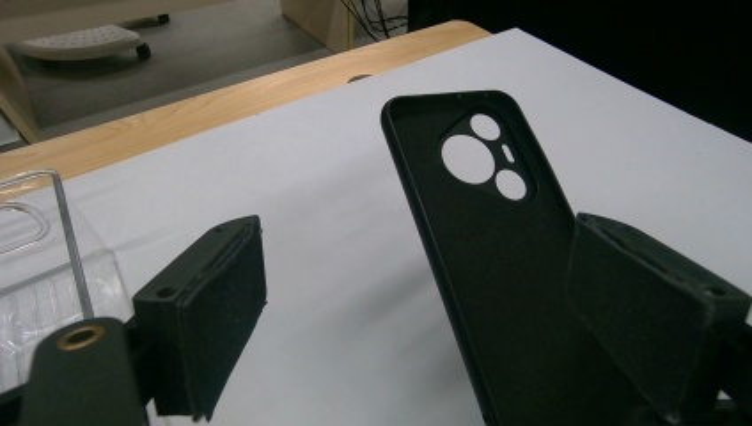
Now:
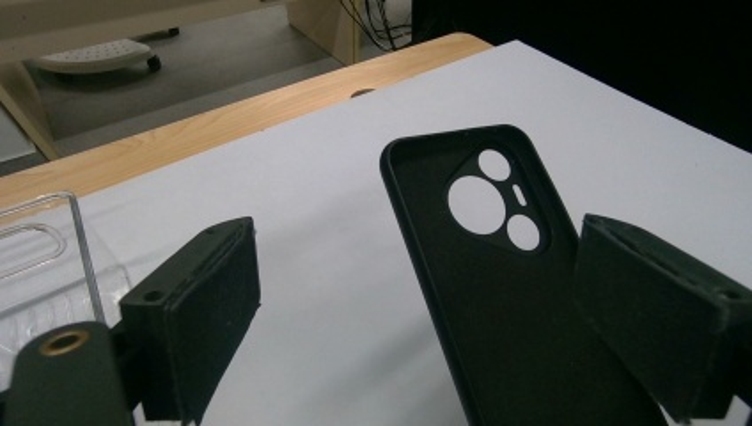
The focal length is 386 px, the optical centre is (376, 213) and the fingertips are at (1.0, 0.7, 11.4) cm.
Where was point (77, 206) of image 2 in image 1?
[60, 184]
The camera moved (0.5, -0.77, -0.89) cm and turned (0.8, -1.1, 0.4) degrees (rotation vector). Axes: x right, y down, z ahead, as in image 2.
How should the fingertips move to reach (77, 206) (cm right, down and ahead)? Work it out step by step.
Match in image 1: (60, 184)
Lens distortion: small
With the camera's turn undone = (60, 184) rotated by (-0.8, 1.1, -0.4) degrees = (72, 192)
Shift in y = 192 - 206 = -14 px
Pixels from centre = 192 - 213 = -21 px
Depth = (focal length * move down - pixels from centre * move ahead) / shift = (386 * (-0.77) - (-21) * (-0.89)) / (-14) = (-297.22 - 18.69) / (-14) = -315.91 / (-14) = 22.6 cm
Right of the camera: about -17.8 cm
Down from the camera: about -0.4 cm
Offset = (right, down, depth) - fingertips = (-17.8, -0.4, 22.6) - (1.0, 0.7, 11.4) = (-18.8, -1.1, 11.2) cm
Would closing now pinch that exact spot? no
